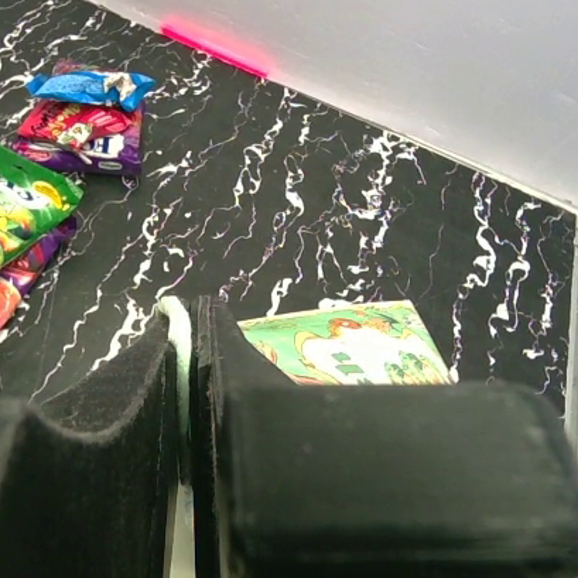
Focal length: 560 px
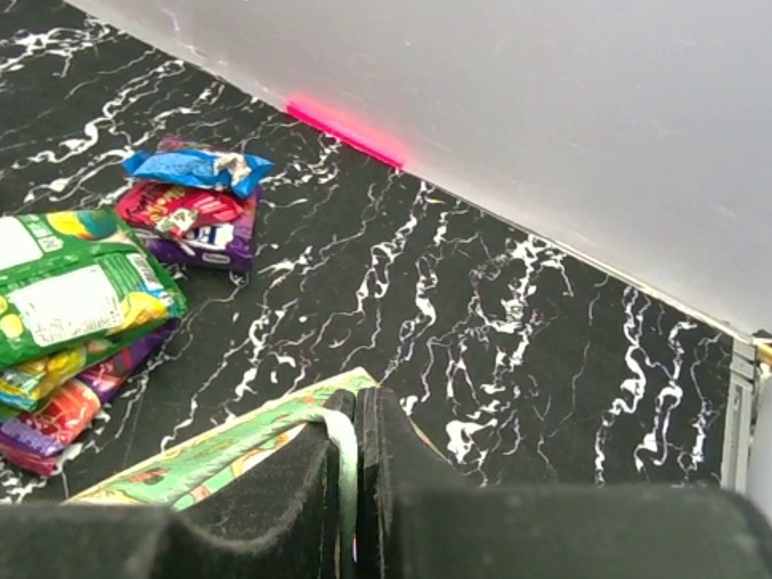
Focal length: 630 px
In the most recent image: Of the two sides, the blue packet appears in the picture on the left.
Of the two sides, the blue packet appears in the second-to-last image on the left.
